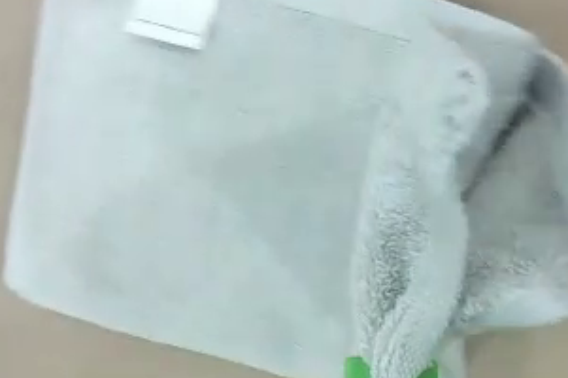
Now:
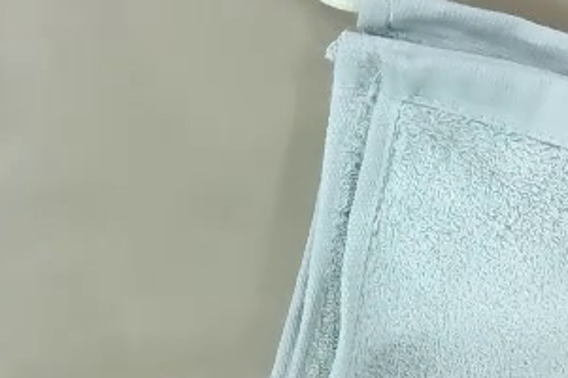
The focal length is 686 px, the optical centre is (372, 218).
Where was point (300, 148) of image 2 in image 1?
[27, 58]
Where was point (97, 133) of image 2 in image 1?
out of view
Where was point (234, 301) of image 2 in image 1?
out of view
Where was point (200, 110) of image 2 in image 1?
out of view
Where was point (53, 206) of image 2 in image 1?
out of view
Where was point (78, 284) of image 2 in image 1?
out of view
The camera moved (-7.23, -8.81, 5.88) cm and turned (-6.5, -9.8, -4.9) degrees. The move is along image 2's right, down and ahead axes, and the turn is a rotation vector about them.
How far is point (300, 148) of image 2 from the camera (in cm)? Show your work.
Same point in image 1: (27, 58)
Lens distortion: too large to triangulate
Depth by eye ≈ 21.8 cm
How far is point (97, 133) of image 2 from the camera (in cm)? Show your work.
Same point in image 1: out of view, so can't triangulate
Depth by eye ≈ 23.3 cm
